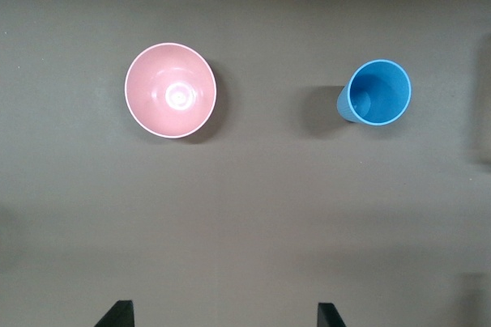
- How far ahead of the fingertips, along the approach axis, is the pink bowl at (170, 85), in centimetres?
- The pink bowl at (170, 85) is 36.6 cm ahead.
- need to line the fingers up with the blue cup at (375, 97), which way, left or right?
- Right, judging by the image.
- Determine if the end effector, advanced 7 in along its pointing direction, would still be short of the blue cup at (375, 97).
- yes
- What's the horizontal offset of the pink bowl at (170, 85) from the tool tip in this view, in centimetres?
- Around 11.2 cm left.
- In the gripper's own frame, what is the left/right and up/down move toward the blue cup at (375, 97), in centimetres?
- Move the gripper 21.0 cm right and 17.4 cm up.
